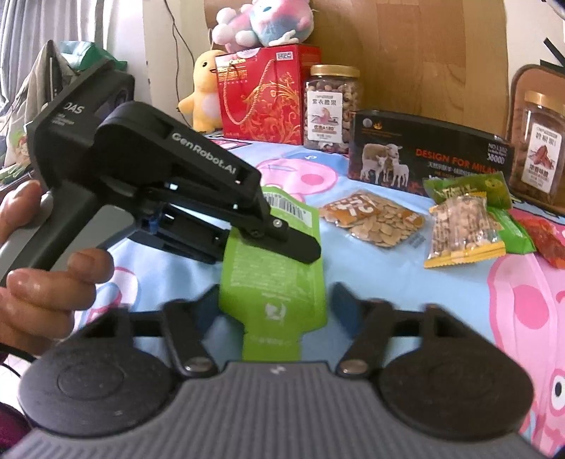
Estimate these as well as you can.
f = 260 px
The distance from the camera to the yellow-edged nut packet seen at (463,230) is 160 mm.
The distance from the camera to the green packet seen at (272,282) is 129 mm.
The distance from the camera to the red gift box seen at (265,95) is 453 mm.
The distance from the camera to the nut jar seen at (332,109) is 389 mm.
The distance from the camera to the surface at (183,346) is 63 mm.
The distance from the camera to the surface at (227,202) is 128 mm.
